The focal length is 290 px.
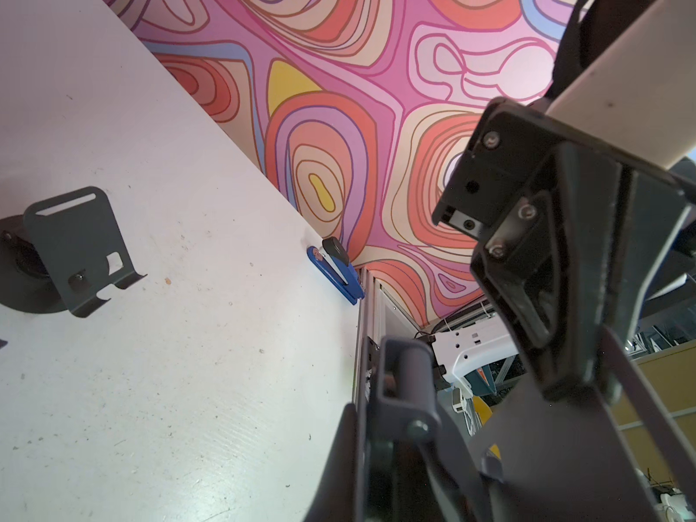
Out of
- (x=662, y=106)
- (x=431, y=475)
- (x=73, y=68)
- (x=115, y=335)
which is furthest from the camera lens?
(x=73, y=68)

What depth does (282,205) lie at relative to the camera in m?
0.589

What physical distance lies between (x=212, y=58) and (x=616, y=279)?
66.2 centimetres

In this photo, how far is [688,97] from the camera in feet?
0.310

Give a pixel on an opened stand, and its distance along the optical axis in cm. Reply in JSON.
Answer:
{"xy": [75, 253], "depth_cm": 22.9}

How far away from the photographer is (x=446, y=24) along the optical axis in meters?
0.469

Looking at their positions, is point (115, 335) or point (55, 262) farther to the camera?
point (115, 335)

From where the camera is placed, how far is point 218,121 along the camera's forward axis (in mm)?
603

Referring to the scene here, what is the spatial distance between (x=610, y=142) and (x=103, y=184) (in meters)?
0.428

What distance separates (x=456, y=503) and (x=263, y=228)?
0.477m

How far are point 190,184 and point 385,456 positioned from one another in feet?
1.458

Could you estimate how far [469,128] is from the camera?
553 millimetres

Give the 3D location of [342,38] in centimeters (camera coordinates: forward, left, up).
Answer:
(49.8, 0.8, 35.8)

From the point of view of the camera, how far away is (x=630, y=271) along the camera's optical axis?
0.285 ft

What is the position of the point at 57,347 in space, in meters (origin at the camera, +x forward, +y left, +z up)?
(0.238, 0.227, -0.063)

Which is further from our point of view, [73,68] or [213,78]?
[213,78]

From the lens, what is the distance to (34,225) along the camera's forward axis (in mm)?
202

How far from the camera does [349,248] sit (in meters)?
0.739
